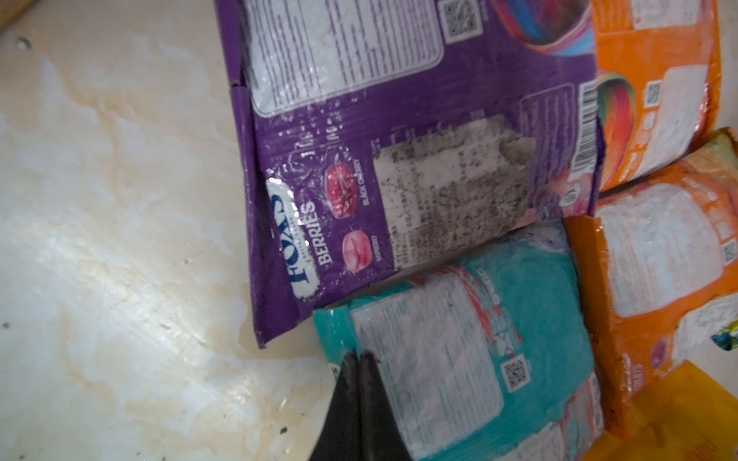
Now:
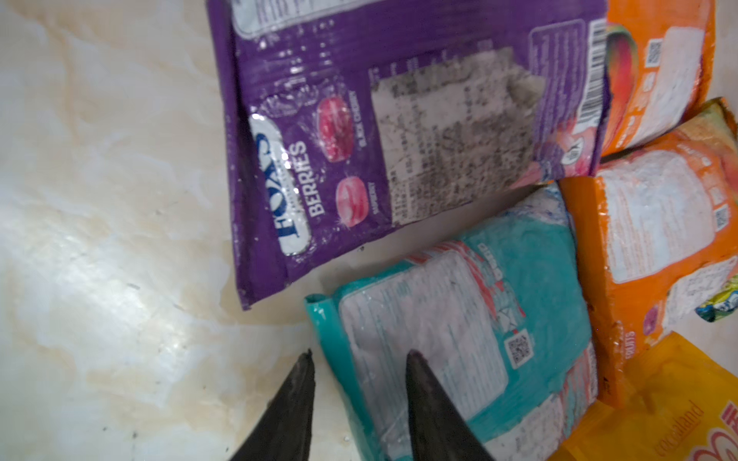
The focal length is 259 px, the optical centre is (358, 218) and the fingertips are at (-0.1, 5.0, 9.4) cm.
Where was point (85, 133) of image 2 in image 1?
[126, 197]
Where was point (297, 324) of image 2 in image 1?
[307, 357]
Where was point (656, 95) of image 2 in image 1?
[658, 131]
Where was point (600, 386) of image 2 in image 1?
[607, 418]
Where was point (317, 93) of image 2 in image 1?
[325, 161]
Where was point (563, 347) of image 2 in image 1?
[562, 375]
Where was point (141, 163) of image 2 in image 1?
[172, 219]
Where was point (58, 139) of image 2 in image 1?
[104, 202]
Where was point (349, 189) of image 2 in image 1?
[354, 241]
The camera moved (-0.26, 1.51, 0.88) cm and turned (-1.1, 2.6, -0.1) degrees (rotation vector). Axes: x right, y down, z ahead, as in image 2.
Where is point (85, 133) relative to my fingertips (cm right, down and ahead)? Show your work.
Match in image 1: (126, 197)
Lens distortion: small
Corrected for the turn = (126, 197) rotated by (1.1, -2.6, 0.1) degrees = (103, 191)
Disparity in y = 191 - 133 = 58 px
Pixels from centre = 191 - 218 = -27 px
Depth = (focal length * move down - pixels from centre * move ahead) / disparity = (259 * 1.51 - (-27) * 0.88) / 58 = (391.09 - (-23.76)) / 58 = 414.85 / 58 = 7.2 cm
Right of the camera ~ -7.6 cm
Down from the camera ~ -2.2 cm
From the fingertips = (right, down, depth) - fingertips = (-7.6, -2.2, 7.2) - (-0.1, 5.0, 9.4) = (-7.5, -7.2, -2.2) cm
Between the fingers? no
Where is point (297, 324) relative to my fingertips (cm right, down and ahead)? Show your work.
Match in image 1: (307, 357)
Lens distortion: small
Corrected for the turn = (307, 357) rotated by (1.1, -2.6, 0.1) degrees = (295, 352)
Disparity in y = 352 - 324 = 28 px
Pixels from centre = 352 - 218 = 134 px
Depth = (focal length * move down - pixels from centre * move ahead) / disparity = (259 * 1.51 - 134 * 0.88) / 28 = (391.09 - 117.92) / 28 = 273.17 / 28 = 9.8 cm
Right of the camera ~ -2.3 cm
Down from the camera ~ 3.7 cm
From the fingertips = (right, down, depth) - fingertips = (-2.3, 3.7, 9.8) - (-0.1, 5.0, 9.4) = (-2.2, -1.3, 0.4) cm
Between the fingers? maybe
